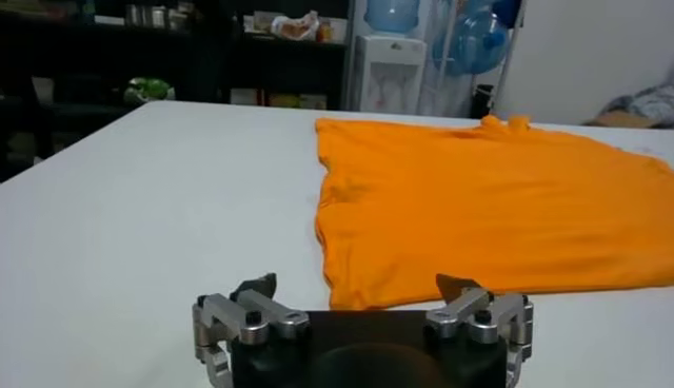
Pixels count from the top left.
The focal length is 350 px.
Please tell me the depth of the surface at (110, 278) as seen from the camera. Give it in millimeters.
237 mm

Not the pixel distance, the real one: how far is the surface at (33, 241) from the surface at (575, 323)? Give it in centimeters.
40.2 cm

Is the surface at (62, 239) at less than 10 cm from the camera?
no

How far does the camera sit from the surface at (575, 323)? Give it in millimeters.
232 mm

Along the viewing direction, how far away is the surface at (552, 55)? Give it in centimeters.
207.6 cm

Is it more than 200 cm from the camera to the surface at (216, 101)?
no

